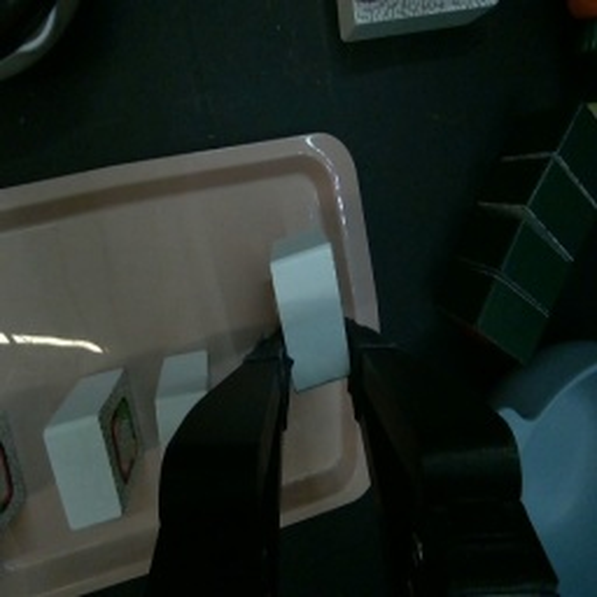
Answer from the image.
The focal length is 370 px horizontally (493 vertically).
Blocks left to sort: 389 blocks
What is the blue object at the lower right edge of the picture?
A rounded blue container
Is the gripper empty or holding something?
The gripper is holding a pale rectangular block between its fingers.
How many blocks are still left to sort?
There are 389 blocks left to sort.
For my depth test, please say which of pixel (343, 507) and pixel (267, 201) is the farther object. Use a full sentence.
Checking pixel (343, 507) against pixel (267, 201), the farther from the camera turns out to be pixel (343, 507).
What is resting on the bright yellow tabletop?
The tabletop is not bright yellow; it is dark, nearly black, and a tray with blocks rests on it.
